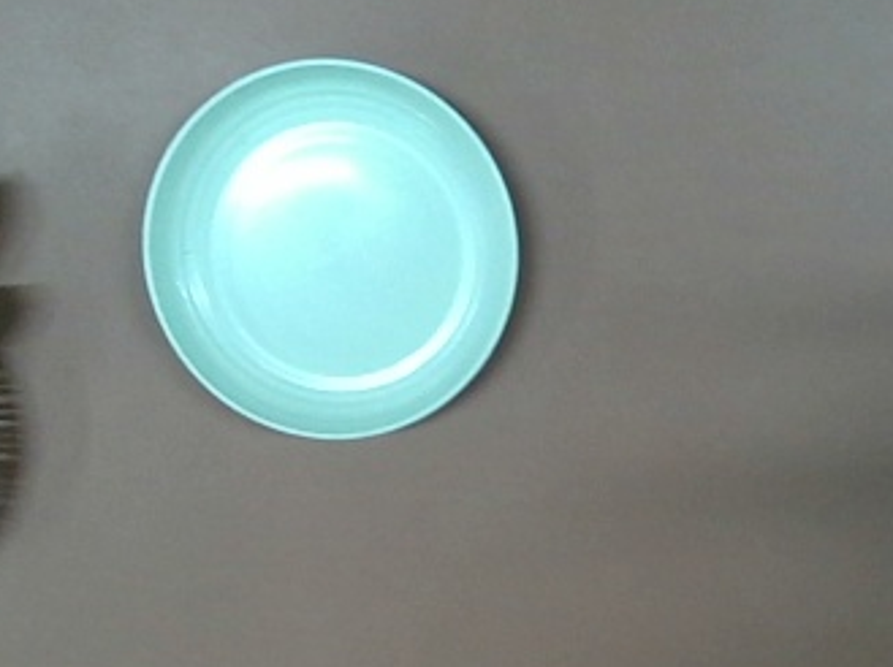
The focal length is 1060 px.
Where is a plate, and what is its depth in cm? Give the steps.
Location: (329, 210)
Edges: (331, 61), (331, 437)
Span in pixels = 437 − 61 = 376 px
Actual span ≈ 19.7 cm
Distance from the camera = focal length × actual span / span in pixels = 1060 × 19.7 / 376 = 55.5 cm
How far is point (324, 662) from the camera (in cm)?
63.8
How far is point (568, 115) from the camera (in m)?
0.555
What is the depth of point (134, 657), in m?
0.643
